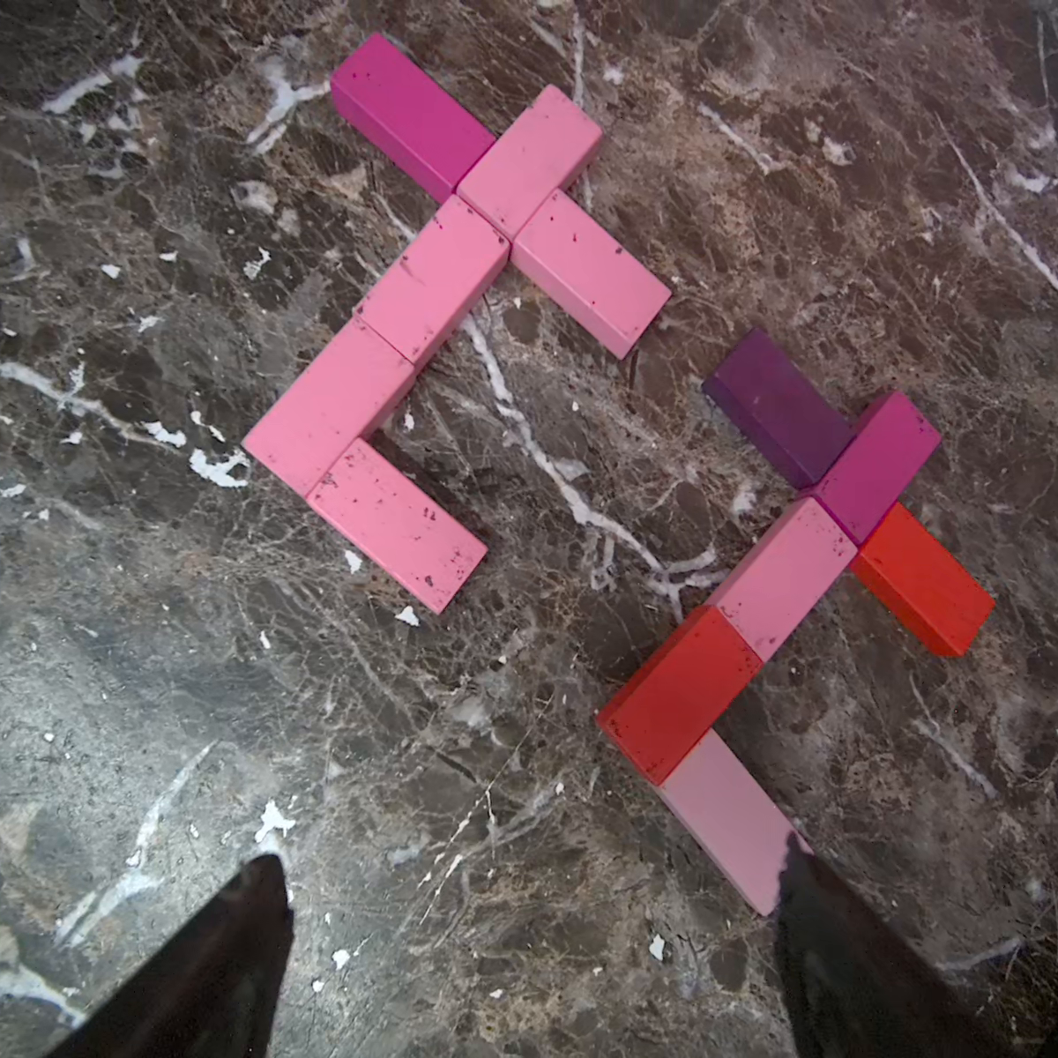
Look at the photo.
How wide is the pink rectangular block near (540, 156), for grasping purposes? 30 millimetres
